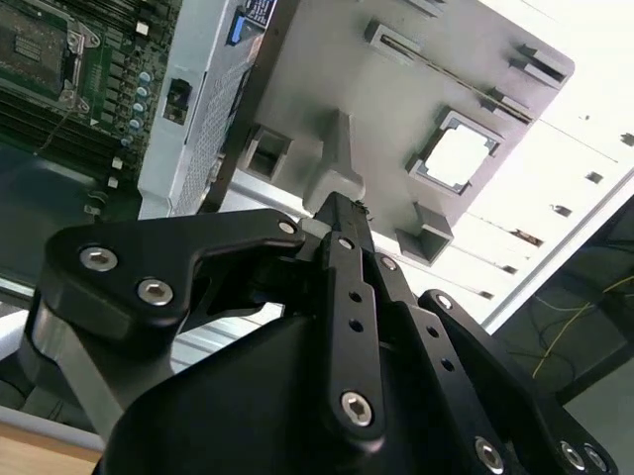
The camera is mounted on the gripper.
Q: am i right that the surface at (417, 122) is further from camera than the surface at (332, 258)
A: yep
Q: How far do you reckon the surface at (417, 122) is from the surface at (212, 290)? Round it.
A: It comes to 28 cm.
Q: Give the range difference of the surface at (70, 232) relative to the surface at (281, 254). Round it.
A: Just about -3 cm.
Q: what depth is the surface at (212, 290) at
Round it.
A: I'd say 10 cm.
